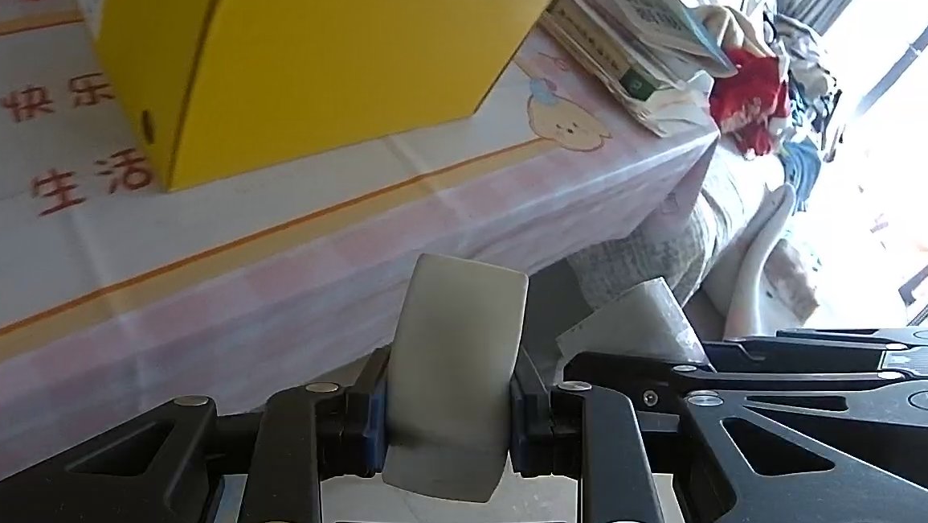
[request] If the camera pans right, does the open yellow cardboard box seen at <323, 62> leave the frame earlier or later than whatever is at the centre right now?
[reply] Earlier.
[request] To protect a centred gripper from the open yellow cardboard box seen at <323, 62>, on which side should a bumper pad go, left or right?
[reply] Left.
